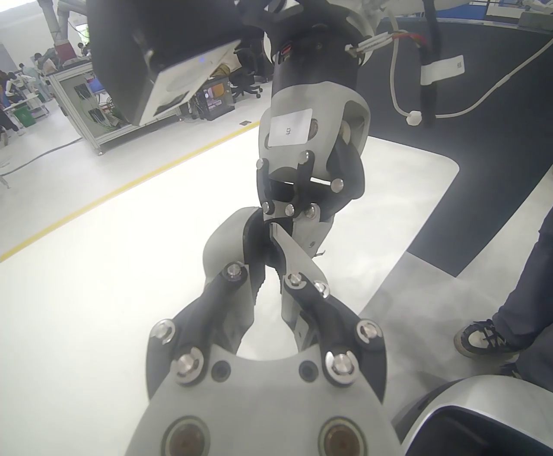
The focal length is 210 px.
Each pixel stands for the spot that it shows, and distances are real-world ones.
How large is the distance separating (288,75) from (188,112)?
3630 millimetres

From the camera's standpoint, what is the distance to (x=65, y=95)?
6.736 feet

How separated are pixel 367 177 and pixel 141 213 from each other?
523 millimetres

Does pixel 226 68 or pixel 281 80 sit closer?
pixel 281 80

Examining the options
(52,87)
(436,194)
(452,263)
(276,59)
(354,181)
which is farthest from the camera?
(52,87)

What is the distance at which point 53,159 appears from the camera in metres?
2.82

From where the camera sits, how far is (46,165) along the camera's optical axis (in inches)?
106.43

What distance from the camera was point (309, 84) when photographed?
0.386 feet

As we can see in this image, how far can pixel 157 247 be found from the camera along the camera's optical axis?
0.39 m

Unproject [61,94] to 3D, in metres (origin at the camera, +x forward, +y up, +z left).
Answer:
(2.015, 1.462, 2.244)

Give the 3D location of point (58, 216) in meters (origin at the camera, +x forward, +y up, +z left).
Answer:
(1.792, 0.122, 1.939)

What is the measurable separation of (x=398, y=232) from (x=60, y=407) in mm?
540

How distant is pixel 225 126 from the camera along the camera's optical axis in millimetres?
2702

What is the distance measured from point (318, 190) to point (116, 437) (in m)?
0.33

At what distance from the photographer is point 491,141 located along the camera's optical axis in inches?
22.45

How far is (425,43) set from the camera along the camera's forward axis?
0.330 ft

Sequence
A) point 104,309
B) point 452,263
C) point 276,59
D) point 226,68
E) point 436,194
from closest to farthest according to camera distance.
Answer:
point 276,59
point 104,309
point 436,194
point 452,263
point 226,68

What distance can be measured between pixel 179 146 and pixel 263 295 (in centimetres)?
265.1

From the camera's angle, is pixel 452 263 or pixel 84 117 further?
pixel 84 117

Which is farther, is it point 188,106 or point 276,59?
point 188,106

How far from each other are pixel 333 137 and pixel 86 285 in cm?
46.0

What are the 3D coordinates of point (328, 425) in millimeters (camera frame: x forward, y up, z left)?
(47, -47, -14)

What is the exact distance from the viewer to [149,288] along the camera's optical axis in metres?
0.33
